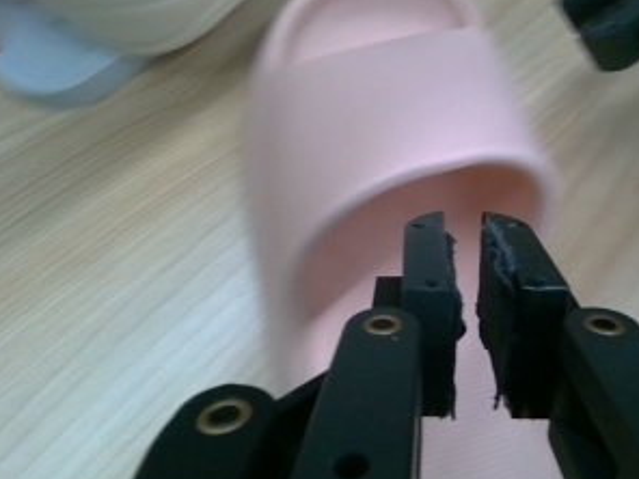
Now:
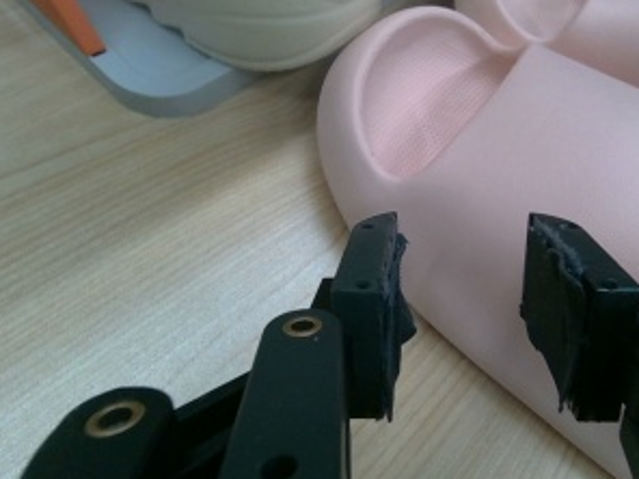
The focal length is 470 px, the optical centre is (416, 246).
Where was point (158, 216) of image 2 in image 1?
[62, 205]
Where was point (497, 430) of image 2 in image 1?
hidden
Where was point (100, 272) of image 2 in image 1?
[10, 260]
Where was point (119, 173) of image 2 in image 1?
[25, 168]
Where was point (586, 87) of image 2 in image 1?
[434, 41]
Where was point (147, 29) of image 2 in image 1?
[37, 24]
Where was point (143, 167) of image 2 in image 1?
[47, 159]
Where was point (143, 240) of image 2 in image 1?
[49, 228]
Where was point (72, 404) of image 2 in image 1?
out of view
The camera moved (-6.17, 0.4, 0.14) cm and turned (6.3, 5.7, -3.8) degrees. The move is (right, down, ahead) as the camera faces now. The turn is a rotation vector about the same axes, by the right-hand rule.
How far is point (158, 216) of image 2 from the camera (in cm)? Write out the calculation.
In image 1: (62, 205)
Lens distortion: small
With the camera's turn undone = (62, 205) rotated by (-6.3, -5.7, 3.8) degrees = (-13, 229)
Disparity in x = -13 - 158 = -171 px
Pixels from centre = -13 - 416 = -429 px
Depth = (focal length * move right - pixels from centre * move ahead) / disparity = (470 * (-6.17) - (-429) * 0.14) / (-171) = (-2899.9 - (-60.06)) / (-171) = -2839.84 / (-171) = 16.6 cm
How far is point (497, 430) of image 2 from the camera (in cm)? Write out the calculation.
In image 1: hidden, so can't triangulate
Depth by eye ~ 16.8 cm
